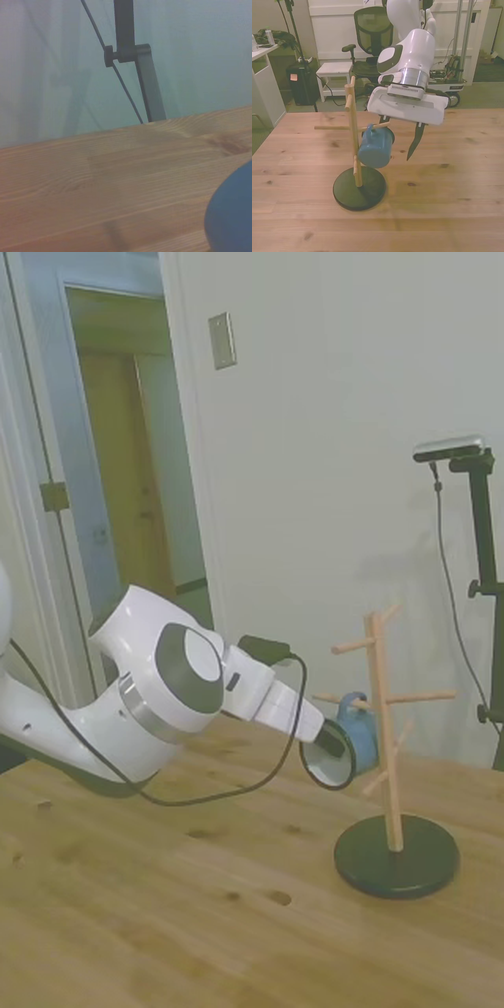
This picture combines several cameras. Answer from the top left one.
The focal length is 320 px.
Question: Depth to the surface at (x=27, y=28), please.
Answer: About 59 centimetres from the camera.

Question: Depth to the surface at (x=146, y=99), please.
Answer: About 50 centimetres from the camera.

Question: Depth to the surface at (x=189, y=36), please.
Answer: About 71 centimetres from the camera.

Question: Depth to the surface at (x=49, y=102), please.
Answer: About 70 centimetres from the camera.

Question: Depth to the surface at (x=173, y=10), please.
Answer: About 66 centimetres from the camera.

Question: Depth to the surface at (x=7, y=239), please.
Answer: About 30 centimetres from the camera.

